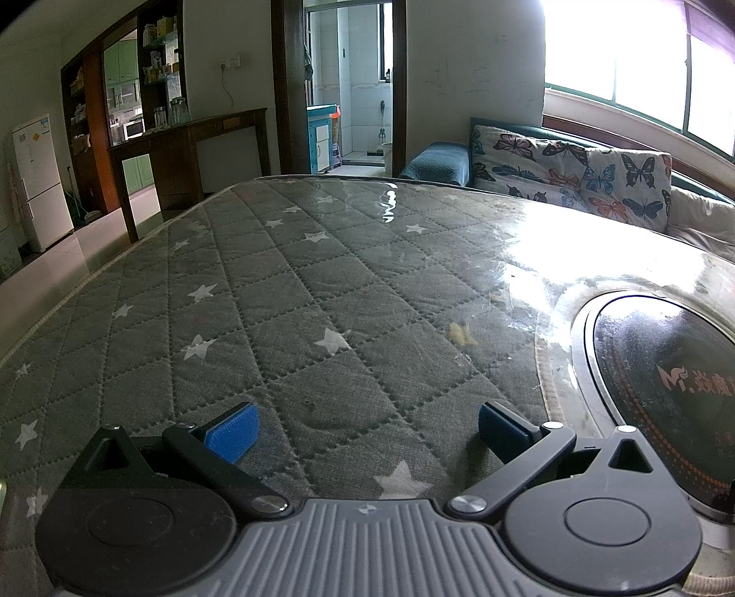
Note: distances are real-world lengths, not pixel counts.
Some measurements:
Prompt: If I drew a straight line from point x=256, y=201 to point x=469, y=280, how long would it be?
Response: The direct distance between point x=256, y=201 and point x=469, y=280 works out to 30.7 centimetres.

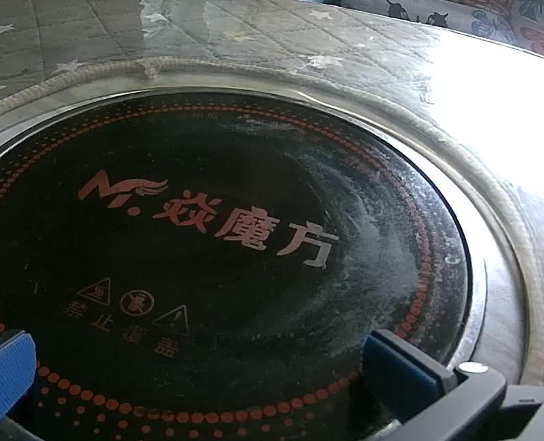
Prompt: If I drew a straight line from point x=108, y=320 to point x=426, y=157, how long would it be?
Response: The direct distance between point x=108, y=320 and point x=426, y=157 works out to 19.4 centimetres.

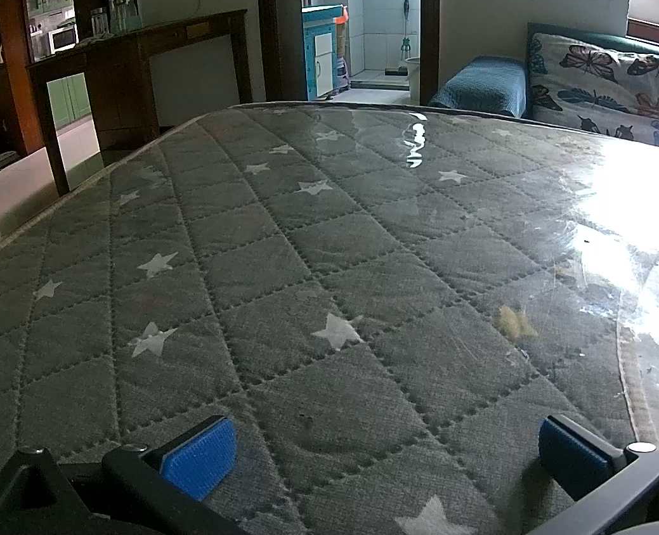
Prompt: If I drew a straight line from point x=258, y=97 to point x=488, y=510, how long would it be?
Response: The direct distance between point x=258, y=97 and point x=488, y=510 works out to 241.6 centimetres.

